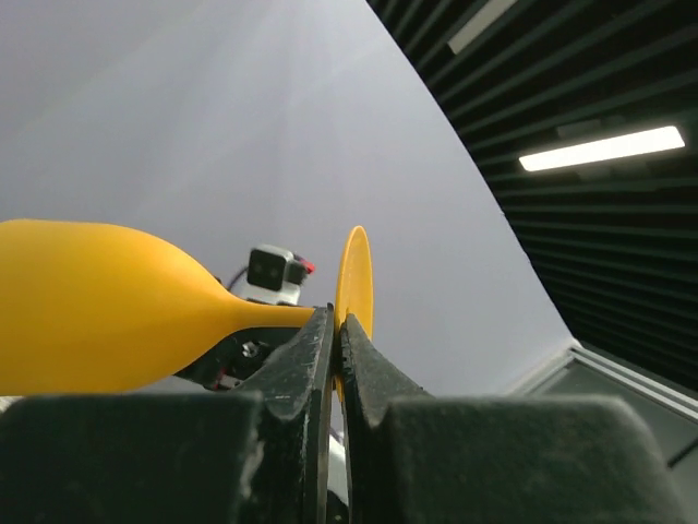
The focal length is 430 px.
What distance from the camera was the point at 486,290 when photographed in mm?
901

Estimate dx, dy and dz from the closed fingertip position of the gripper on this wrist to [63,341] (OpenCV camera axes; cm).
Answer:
(-10.2, 1.0, 0.9)

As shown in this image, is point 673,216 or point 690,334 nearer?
point 673,216

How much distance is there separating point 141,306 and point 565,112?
2622 mm

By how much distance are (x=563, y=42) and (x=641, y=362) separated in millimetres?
2572

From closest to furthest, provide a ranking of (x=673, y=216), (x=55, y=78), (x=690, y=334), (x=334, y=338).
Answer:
(x=334, y=338) → (x=55, y=78) → (x=673, y=216) → (x=690, y=334)

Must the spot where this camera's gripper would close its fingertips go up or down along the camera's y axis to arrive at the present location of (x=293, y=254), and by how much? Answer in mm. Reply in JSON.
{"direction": "up", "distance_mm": 30}

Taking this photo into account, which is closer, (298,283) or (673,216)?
(298,283)

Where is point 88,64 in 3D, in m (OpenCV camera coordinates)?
(-0.462, -0.366, 0.774)

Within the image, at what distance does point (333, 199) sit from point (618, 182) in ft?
6.94

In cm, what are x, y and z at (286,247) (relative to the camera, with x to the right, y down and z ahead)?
(-10.8, -3.5, 84.5)

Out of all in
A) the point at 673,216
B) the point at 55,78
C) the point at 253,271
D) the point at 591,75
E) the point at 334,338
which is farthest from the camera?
the point at 673,216

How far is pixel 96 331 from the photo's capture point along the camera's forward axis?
16.2cm

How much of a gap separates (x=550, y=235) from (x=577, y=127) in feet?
3.66

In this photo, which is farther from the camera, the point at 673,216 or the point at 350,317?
the point at 673,216

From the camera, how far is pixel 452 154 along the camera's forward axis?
2.794 ft

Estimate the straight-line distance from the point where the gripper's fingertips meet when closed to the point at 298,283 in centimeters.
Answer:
31.6

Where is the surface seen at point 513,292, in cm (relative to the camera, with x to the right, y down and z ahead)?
(36.7, 5.7, 90.9)

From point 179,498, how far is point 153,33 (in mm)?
928

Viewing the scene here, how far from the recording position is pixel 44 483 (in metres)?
0.03

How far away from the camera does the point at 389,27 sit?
3256mm

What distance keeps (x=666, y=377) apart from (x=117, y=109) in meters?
3.81

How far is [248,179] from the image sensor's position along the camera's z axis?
0.82m

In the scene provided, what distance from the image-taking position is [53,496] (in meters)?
0.03

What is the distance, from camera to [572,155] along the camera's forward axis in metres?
2.38

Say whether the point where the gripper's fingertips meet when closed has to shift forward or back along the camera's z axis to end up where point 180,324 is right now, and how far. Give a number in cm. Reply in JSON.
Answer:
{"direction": "forward", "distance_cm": 2.5}

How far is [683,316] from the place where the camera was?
2.48 meters
